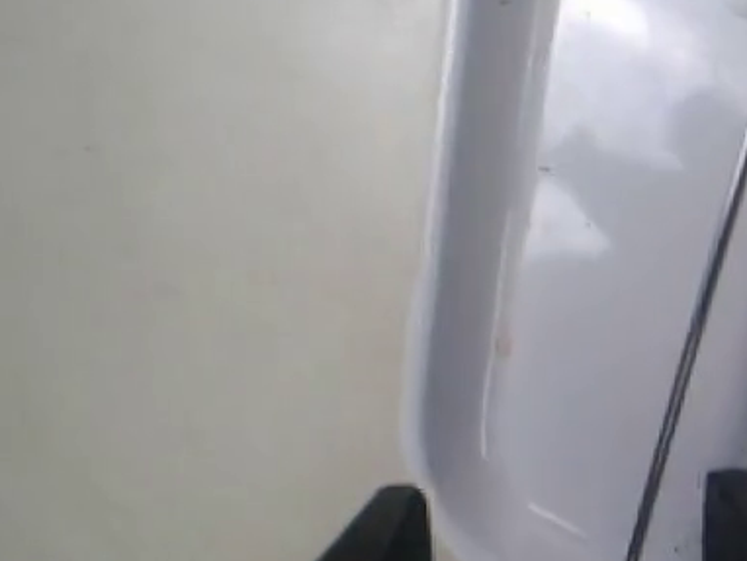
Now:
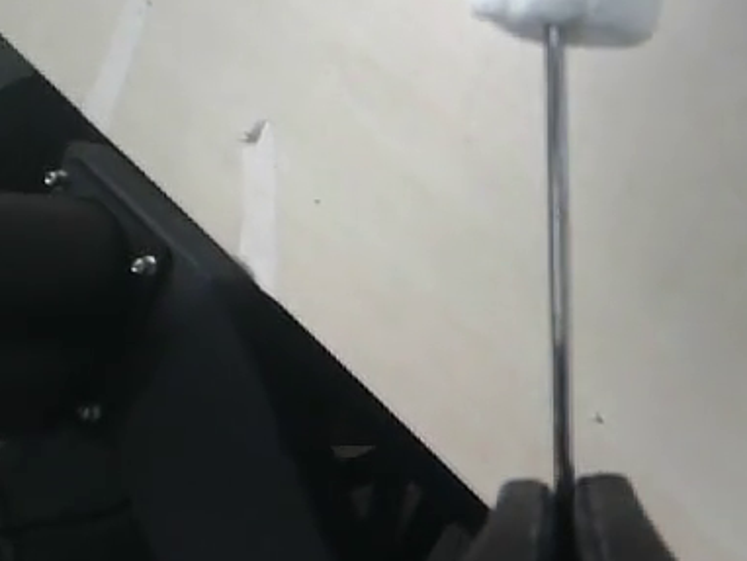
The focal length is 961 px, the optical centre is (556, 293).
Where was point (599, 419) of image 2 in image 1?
out of view
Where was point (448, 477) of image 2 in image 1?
out of view
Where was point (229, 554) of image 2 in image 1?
out of view
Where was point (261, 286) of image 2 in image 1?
out of view
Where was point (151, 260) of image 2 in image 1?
out of view
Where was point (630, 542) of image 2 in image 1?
on the gripper
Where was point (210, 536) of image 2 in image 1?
out of view
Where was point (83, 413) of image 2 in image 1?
out of view
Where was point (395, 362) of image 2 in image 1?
out of view
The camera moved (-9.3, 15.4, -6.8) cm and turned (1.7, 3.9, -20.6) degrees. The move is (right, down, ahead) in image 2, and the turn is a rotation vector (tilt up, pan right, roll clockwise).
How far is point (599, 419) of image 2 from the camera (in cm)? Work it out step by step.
Match in image 1: out of view, so can't triangulate
Estimated depth ≈ 29.4 cm
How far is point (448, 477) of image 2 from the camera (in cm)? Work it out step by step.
Match in image 1: out of view, so can't triangulate
Estimated depth ≈ 35.0 cm
